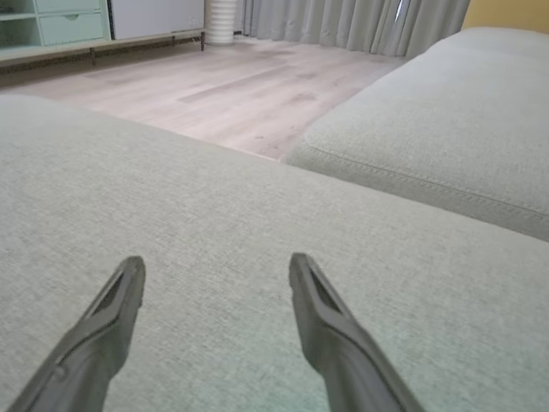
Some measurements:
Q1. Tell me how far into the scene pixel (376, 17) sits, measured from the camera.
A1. ~10.8 feet

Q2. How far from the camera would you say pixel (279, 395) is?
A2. ~0.4 feet

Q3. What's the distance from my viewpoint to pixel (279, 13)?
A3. ~11.9 feet

